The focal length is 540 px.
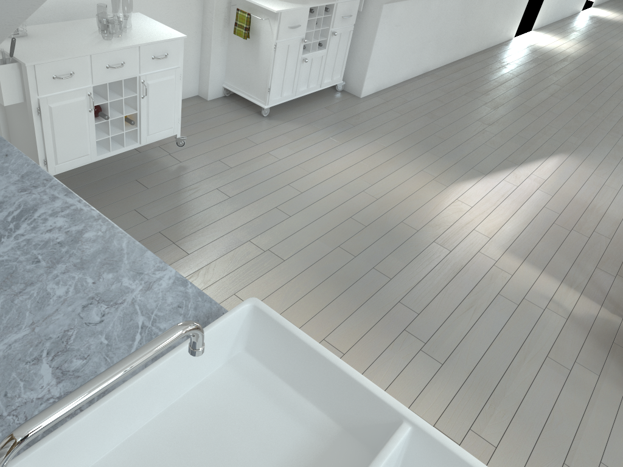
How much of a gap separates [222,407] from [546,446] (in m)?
1.79

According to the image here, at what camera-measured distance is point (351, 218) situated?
3625 mm

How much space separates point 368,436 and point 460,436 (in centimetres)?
131

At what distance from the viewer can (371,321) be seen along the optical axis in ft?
9.43

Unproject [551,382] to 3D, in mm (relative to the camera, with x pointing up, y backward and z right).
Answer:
(-844, -2749, 1223)

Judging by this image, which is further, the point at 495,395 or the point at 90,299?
the point at 495,395

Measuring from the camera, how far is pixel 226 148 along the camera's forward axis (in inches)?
161

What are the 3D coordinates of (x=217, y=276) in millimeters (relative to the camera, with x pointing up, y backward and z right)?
(-326, -2946, -513)

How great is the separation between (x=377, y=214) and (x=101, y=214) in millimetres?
2312

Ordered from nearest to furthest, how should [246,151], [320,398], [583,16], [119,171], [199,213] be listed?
[320,398] < [199,213] < [119,171] < [246,151] < [583,16]

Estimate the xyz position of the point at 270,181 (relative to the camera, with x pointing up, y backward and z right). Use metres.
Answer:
(0.25, -3.82, -0.29)

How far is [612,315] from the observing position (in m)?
3.27

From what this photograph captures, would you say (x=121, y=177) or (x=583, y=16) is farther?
(x=583, y=16)

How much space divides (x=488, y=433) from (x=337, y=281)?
110cm

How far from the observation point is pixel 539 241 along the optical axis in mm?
3804

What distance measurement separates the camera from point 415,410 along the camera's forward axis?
247 cm

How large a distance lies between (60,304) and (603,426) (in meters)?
2.49

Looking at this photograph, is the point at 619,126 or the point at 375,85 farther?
the point at 619,126

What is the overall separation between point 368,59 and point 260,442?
14.6ft

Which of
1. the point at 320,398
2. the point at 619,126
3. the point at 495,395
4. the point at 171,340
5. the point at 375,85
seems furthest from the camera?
the point at 619,126

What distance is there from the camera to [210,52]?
4.46 m

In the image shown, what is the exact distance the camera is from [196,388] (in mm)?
1345

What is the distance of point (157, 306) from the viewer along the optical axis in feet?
4.68
